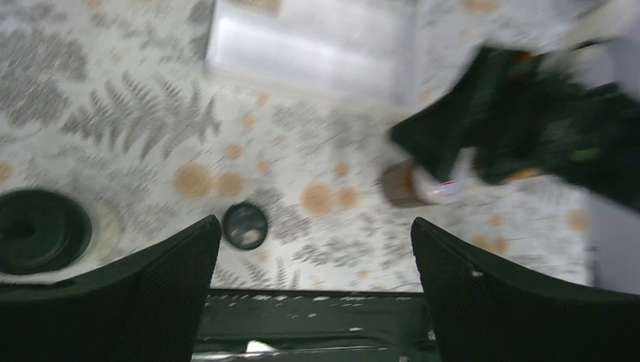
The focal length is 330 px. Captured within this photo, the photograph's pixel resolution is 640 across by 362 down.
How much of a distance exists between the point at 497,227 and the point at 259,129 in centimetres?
38.4

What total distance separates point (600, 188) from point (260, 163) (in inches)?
12.45

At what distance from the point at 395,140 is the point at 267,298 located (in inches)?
9.06

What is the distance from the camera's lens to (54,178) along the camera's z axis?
326 mm

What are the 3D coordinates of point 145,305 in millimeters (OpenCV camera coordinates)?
(-47, 33, 87)

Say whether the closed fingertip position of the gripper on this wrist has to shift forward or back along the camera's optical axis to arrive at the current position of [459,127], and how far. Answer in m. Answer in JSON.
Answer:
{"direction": "forward", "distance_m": 0.073}

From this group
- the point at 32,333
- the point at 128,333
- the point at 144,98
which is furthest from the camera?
the point at 144,98

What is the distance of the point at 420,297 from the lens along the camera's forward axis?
17.13 inches

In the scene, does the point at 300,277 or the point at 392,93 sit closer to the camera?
the point at 300,277

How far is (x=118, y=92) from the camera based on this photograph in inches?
14.00

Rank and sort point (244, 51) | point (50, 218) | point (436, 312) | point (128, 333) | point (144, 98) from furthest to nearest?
point (244, 51)
point (144, 98)
point (50, 218)
point (436, 312)
point (128, 333)

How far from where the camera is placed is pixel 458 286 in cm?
10.3

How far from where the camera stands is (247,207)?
0.281 metres

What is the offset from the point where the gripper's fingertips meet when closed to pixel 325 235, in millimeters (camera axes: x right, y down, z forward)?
(7, 45, 259)

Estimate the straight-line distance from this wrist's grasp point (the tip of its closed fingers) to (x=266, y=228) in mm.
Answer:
144

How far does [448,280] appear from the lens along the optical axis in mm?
110

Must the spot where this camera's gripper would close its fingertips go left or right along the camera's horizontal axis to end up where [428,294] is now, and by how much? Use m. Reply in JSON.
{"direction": "right", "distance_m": 0.045}

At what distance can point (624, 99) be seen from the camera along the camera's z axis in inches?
7.61

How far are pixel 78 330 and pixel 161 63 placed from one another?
381mm

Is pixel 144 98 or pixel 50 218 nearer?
pixel 50 218

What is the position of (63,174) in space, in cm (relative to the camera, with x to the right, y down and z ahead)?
(-26.4, -1.0, 32.9)

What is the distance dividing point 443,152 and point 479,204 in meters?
0.295

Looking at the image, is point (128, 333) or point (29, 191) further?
point (29, 191)

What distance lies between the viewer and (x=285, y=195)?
0.399 m

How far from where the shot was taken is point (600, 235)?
1.952 feet

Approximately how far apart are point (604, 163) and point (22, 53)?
513 millimetres

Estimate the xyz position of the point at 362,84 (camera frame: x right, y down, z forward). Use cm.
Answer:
(5.7, -13.9, 45.2)
